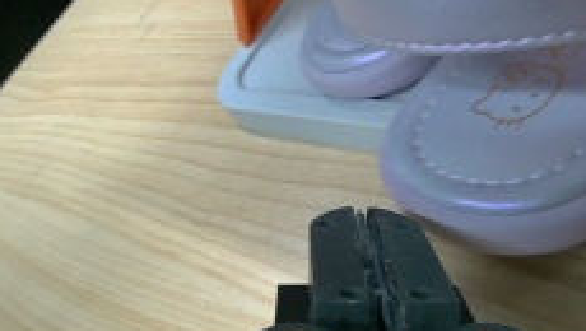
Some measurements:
<question>Need the closer of point 98,90 and point 584,85 to the camera.</question>
<answer>point 584,85</answer>
<question>ok so point 238,230 and point 103,59, which one is further away from the camera in this shot</question>
<answer>point 103,59</answer>
<question>Distance between point 47,166 and point 238,230 please
Give it in centimetres. Round it. Say it as you would aloud.</question>
<answer>sixteen centimetres</answer>
<question>Does point 327,103 or point 47,166 sit farther from the camera?</question>
<answer>point 47,166</answer>
<question>At what distance from the camera does point 187,238 appear (centimetres)? Round it. Say it as you would aloud.</question>
<answer>nineteen centimetres</answer>
<question>Report the point-to-point distance between point 187,238 and point 584,85. Give it in centimetres. Round it. Say it as you would aloud.</question>
<answer>thirteen centimetres</answer>
<question>In three-dimensional space, how far apart are point 103,59 and point 327,103 (centimetres)? Round it. Say it as you would aloud.</question>
<answer>twenty-two centimetres</answer>
